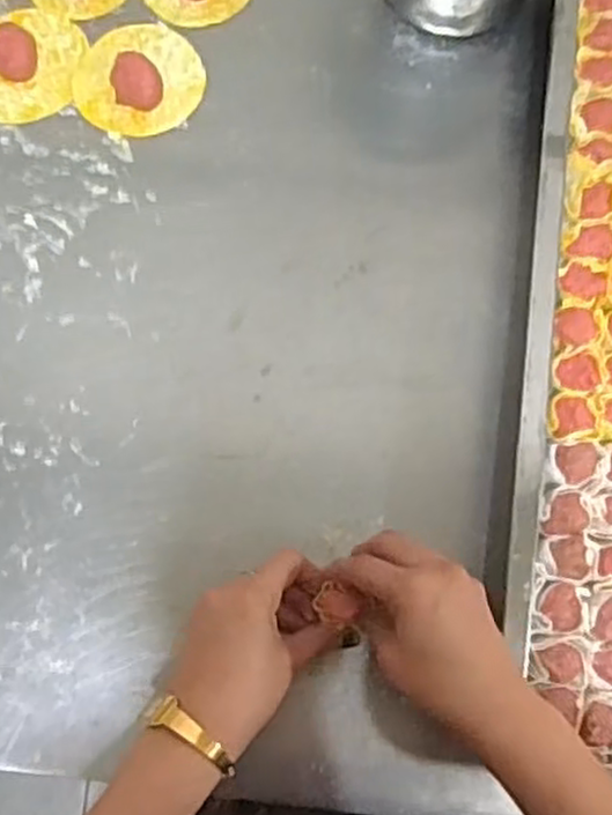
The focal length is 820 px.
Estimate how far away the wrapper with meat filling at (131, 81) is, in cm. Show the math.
Edges: (72, 80), (207, 80)
Physical size ≈ 9.2 cm
Size in the image = 207 − 72 = 135 px
Depth = focal length × physical size / size in the image = 820 × 9.2 / 135 = 55.9 cm
